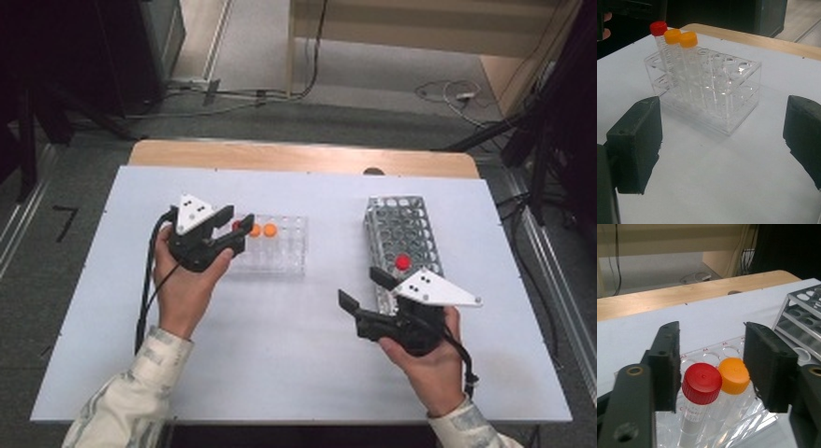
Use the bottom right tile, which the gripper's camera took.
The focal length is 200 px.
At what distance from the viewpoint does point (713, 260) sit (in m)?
2.13

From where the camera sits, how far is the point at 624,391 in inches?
2.40

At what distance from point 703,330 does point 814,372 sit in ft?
0.88

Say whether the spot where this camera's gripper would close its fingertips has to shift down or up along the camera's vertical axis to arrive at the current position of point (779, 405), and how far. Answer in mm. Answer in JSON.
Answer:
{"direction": "down", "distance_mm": 26}

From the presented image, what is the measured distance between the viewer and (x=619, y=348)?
0.912ft

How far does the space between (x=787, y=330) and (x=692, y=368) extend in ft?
0.89

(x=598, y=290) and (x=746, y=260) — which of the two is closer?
(x=598, y=290)

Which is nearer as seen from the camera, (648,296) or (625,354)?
(625,354)

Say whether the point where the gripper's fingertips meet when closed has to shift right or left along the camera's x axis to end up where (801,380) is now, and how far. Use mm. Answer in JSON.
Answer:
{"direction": "right", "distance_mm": 32}

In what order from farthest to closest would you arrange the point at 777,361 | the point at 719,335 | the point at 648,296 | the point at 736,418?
the point at 648,296, the point at 719,335, the point at 736,418, the point at 777,361

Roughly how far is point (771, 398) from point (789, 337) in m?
0.28

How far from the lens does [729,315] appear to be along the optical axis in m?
0.38

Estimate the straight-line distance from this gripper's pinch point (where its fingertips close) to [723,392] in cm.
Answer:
4.2

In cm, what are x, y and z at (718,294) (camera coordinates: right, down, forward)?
(2.2, -9.7, 47.7)

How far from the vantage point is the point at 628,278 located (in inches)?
70.88

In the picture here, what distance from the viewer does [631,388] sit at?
0.204 feet

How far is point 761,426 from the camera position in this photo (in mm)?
229

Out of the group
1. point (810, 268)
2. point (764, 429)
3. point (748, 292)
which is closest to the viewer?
point (764, 429)

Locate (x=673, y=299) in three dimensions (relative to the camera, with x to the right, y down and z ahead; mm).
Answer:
(-76, -79, 432)

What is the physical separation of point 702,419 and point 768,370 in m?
0.07

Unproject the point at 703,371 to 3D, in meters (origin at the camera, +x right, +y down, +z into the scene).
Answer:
(-0.004, 0.019, 0.111)

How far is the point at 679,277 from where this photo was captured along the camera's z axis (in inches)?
77.10

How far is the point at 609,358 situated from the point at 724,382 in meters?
0.20

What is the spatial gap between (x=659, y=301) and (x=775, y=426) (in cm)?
30.9

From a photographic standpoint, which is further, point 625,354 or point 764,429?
point 625,354

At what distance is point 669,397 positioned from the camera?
3.24 inches

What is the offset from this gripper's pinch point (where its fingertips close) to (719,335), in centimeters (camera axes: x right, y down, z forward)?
(1.6, -0.3, 22.3)
